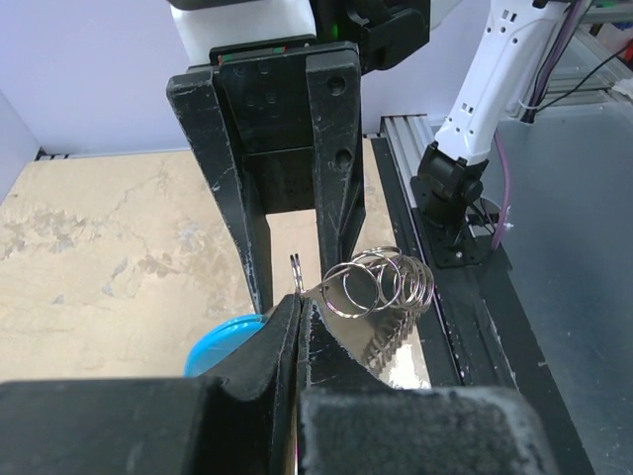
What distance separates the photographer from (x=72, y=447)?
0.098 ft

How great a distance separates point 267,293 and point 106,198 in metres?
0.641

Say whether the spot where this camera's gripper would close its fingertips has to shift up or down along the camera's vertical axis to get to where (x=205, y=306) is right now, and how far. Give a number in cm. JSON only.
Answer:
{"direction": "down", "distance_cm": 7.1}

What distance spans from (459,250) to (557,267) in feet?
0.482

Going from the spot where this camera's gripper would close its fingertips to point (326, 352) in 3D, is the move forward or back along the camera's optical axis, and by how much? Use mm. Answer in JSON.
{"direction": "back", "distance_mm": 58}

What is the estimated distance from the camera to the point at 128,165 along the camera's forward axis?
0.762 m

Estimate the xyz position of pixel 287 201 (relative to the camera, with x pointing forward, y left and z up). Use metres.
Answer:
(0.228, 0.021, 0.023)

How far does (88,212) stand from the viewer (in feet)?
2.246

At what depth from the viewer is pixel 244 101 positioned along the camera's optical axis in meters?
0.176

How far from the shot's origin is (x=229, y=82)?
0.168 m

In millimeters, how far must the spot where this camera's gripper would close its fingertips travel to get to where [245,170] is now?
79

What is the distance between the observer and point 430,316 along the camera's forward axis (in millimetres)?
545

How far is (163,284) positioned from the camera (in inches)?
23.08

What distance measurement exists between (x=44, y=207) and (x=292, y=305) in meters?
0.758

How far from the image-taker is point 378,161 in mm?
754

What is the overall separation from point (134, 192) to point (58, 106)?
0.250 metres

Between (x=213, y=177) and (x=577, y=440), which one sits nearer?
(x=213, y=177)

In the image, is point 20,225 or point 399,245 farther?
point 20,225

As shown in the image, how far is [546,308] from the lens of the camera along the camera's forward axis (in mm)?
538

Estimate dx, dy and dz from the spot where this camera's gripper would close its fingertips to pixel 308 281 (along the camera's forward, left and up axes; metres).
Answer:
(0.435, 0.014, -0.037)

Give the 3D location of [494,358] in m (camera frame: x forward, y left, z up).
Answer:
(0.497, -0.222, -0.153)

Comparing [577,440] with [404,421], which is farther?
[577,440]

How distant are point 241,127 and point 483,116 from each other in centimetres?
38.1

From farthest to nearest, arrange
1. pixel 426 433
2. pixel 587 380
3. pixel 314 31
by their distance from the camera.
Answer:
pixel 587 380 → pixel 314 31 → pixel 426 433

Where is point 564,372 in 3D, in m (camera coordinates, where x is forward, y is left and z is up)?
(0.481, -0.305, -0.166)

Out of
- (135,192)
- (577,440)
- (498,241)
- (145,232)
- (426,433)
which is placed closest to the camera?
(426,433)

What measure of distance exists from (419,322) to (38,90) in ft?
2.662
